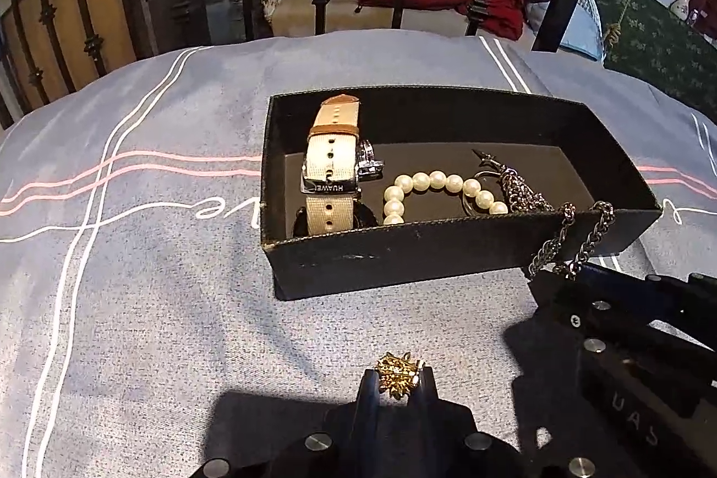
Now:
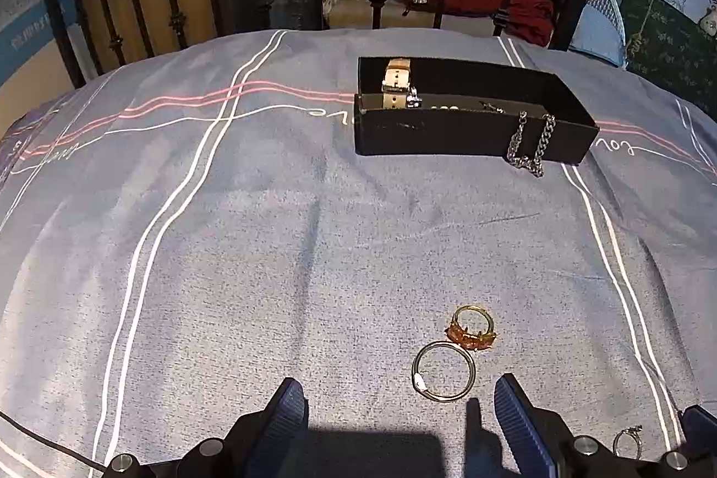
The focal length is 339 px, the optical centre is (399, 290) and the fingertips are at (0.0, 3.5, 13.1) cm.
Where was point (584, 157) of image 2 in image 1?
[631, 243]
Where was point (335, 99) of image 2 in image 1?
[242, 172]
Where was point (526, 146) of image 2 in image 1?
[563, 252]
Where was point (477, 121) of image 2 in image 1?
[487, 228]
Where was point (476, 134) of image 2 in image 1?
[483, 246]
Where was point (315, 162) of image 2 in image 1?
[204, 330]
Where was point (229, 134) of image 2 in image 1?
[91, 262]
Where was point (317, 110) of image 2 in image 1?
[212, 203]
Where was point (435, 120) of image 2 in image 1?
[411, 240]
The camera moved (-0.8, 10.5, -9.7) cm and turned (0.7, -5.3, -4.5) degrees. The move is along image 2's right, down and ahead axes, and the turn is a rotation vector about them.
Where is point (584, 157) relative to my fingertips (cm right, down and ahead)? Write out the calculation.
Same point in image 1: (631, 243)
Lens distortion: too large to triangulate
Depth by eye ≈ 25.4 cm
Right of the camera ≈ 16.6 cm
Down from the camera ≈ -12.0 cm
Offset = (right, down, depth) - fingertips = (16.6, -12.0, 25.4) - (0.0, 3.5, 13.1) = (16.6, -15.5, 12.3) cm
Between the fingers? no
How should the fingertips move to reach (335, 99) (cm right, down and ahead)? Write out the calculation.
Same point in image 1: (242, 172)
Lens distortion: too large to triangulate
Depth by eye ≈ 27.0 cm
Right of the camera ≈ -5.9 cm
Down from the camera ≈ -17.4 cm
Offset = (right, down, depth) - fingertips = (-5.9, -17.4, 27.0) - (0.0, 3.5, 13.1) = (-5.9, -20.9, 13.9) cm
Between the fingers? no
